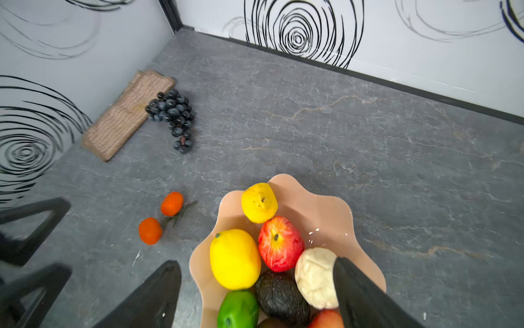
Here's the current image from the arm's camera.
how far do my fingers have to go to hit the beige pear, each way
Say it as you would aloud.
Right: seven centimetres, down: thirteen centimetres, forward: eight centimetres.

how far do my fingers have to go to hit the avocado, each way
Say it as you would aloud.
Right: three centimetres, down: sixteen centimetres, forward: eight centimetres.

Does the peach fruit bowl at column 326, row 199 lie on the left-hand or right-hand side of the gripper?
Right.

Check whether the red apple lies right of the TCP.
Yes.

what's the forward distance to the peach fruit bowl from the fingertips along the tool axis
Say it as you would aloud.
Sixteen centimetres.

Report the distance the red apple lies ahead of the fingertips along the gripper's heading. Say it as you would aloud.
Eleven centimetres.

